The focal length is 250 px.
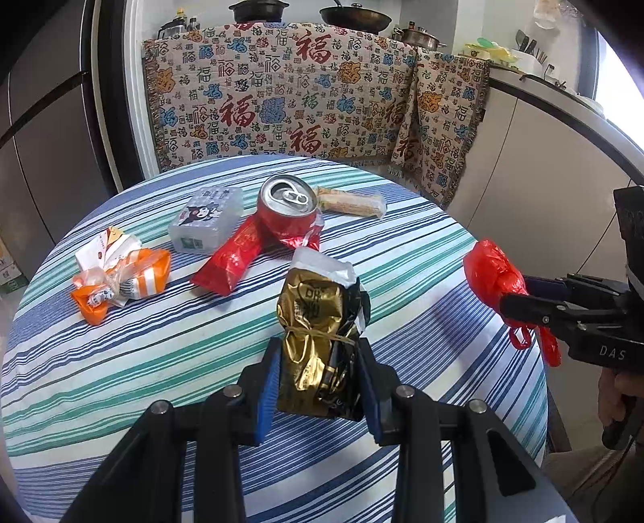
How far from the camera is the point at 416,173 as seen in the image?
893mm

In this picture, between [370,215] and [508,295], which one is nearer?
[508,295]

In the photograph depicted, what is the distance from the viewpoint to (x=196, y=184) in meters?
0.33

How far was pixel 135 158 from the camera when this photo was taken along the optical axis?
1.832 ft

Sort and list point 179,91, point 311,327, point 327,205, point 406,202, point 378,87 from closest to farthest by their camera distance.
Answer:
1. point 311,327
2. point 327,205
3. point 406,202
4. point 179,91
5. point 378,87

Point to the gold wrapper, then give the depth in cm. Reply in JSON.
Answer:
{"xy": [318, 342], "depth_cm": 10.6}

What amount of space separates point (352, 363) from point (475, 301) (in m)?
0.18

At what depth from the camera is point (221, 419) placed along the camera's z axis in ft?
0.20

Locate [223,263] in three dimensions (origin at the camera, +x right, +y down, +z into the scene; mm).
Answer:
(-75, -11, 186)

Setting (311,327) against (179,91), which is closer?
(311,327)

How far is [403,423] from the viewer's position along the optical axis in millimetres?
64

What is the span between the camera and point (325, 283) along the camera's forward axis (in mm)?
114

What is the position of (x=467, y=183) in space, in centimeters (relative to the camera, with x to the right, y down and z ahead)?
(52.4, -33.2, 70.6)

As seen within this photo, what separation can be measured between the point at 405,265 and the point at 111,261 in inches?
11.38

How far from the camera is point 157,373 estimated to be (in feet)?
0.47

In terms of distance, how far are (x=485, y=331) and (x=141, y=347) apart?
0.990ft

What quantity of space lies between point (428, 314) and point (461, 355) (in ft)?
0.16

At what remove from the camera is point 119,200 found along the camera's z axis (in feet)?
0.97
